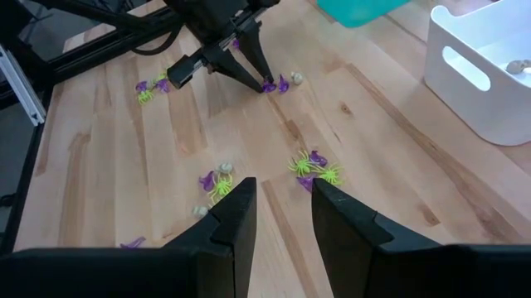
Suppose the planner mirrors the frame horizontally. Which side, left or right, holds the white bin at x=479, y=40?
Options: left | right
left

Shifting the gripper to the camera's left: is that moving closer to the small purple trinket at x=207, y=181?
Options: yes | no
yes

